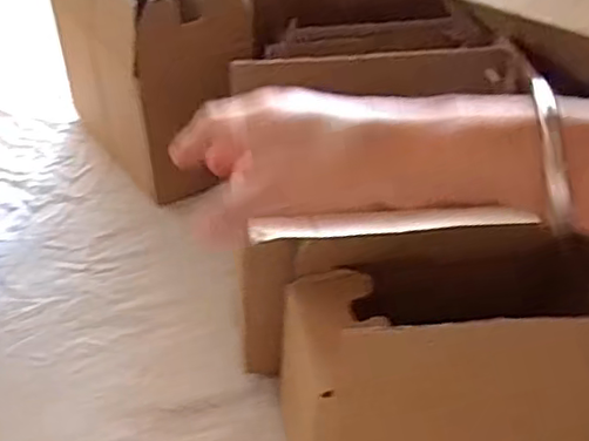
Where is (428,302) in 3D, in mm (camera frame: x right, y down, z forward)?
(95, 59, 529)

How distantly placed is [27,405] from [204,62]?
1.189ft

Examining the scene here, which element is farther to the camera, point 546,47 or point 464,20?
point 464,20

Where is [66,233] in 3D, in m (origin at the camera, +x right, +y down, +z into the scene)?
(-0.242, 0.014, 0.744)

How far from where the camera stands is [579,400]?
0.476 metres

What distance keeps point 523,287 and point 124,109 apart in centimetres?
43.6

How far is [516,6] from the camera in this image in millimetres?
586

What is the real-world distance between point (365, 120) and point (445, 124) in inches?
1.30

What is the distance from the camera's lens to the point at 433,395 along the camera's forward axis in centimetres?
46.1

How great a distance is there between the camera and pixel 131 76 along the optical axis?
687 millimetres

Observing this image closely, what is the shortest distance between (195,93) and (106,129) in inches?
6.31

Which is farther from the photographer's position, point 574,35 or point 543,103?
point 574,35

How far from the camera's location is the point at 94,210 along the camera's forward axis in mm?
773

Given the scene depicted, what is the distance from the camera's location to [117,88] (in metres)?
0.736

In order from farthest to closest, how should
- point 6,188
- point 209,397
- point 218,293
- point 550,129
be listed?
point 6,188 > point 218,293 > point 209,397 > point 550,129

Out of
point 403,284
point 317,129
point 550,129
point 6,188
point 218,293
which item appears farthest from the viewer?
point 6,188

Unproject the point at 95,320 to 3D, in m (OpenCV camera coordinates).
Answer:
(-0.184, 0.092, 0.646)

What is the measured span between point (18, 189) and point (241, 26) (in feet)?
1.030

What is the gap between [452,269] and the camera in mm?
515

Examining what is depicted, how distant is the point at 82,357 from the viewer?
61.6 centimetres

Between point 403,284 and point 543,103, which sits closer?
point 543,103

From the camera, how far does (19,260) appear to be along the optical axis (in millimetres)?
710

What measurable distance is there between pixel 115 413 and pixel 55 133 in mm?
441
